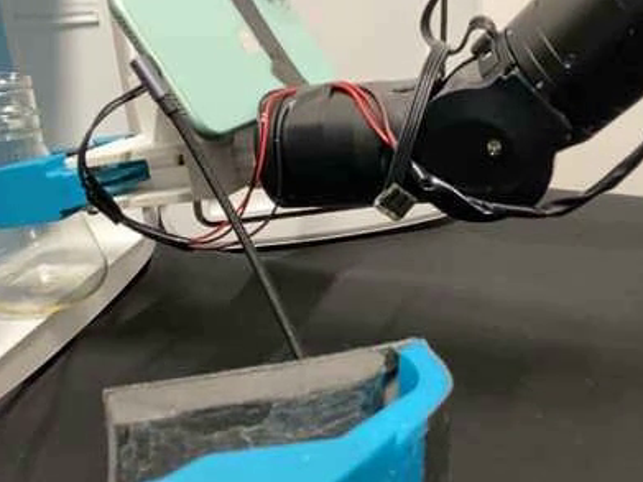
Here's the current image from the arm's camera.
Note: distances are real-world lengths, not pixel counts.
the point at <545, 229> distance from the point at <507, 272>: 94mm
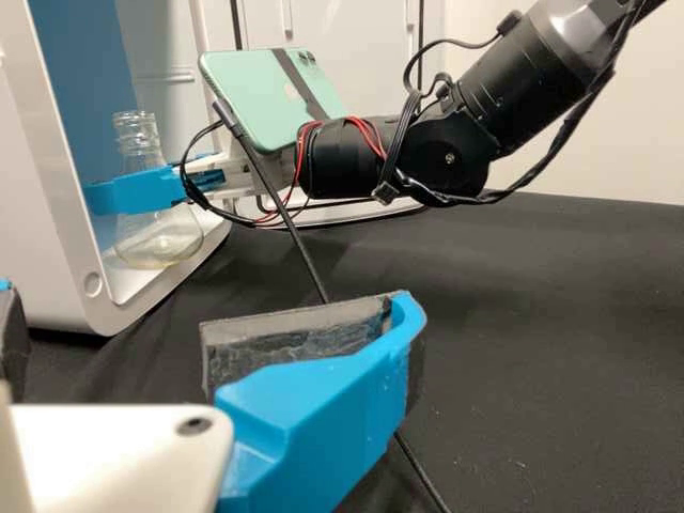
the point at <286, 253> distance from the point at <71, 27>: 292mm
